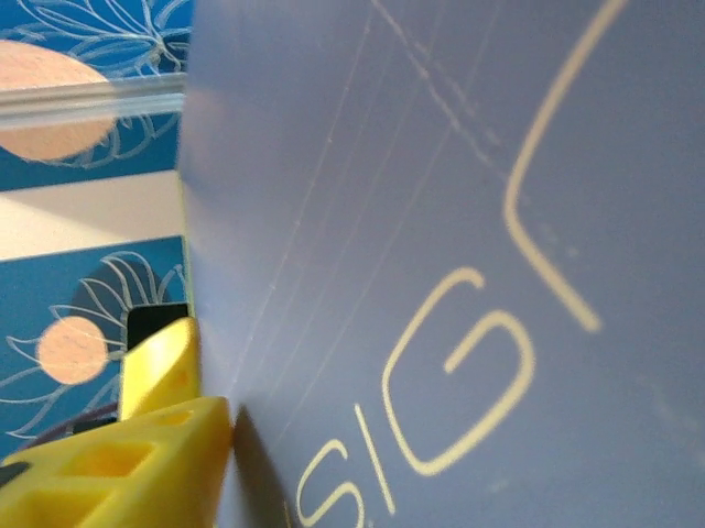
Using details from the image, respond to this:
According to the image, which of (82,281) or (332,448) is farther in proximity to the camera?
(82,281)

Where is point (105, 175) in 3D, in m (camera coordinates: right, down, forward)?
(-0.393, -0.142, 0.689)

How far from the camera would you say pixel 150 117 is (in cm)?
70.7

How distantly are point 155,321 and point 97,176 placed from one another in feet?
1.894

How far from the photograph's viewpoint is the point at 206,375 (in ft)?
0.423

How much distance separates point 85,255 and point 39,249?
68 millimetres

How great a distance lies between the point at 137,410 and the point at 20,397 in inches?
26.65

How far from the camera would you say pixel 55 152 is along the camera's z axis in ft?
2.233

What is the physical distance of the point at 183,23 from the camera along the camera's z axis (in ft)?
1.876

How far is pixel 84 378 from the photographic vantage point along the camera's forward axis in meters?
0.647

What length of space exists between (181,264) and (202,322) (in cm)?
59.3

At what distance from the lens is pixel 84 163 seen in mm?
686

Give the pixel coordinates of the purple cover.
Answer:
(441, 220)

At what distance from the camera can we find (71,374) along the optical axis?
0.645 metres

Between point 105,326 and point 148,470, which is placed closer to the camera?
point 148,470

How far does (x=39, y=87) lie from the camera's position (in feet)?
2.132

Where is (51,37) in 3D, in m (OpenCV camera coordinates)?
(-0.390, -0.295, 0.558)
